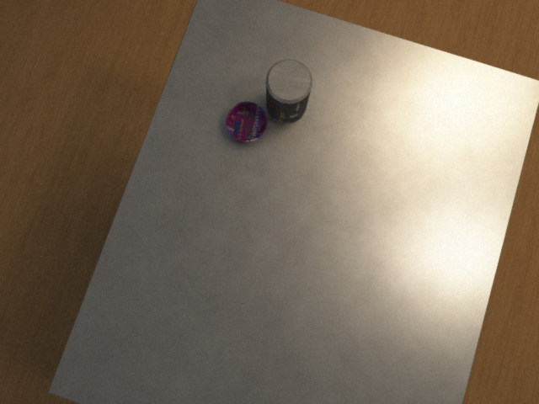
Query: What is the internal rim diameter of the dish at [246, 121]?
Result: 7.1cm
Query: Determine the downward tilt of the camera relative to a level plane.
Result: 82°
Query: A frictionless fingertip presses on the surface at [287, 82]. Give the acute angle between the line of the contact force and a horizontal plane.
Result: 90°
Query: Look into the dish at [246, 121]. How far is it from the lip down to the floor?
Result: 1.9cm
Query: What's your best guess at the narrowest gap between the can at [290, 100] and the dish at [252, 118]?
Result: 0.7cm
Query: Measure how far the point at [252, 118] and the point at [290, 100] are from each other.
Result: 12.5cm
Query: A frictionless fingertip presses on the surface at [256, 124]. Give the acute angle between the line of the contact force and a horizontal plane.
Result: 89°
